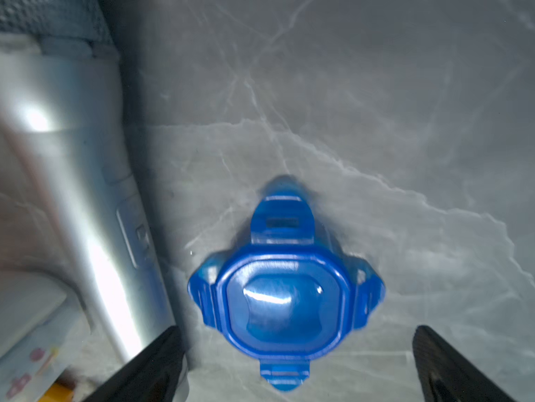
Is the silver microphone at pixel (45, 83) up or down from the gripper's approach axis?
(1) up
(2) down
(1)
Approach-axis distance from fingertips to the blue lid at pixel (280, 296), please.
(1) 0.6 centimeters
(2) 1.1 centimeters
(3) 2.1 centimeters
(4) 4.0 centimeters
(4)
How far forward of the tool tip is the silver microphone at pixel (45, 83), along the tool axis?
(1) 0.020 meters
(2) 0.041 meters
(1)
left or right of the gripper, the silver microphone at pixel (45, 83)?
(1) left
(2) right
(1)
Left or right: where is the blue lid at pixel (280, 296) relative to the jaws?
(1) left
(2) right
(1)
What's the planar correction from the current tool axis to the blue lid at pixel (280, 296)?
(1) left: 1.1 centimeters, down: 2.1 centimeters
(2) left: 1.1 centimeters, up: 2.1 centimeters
(1)
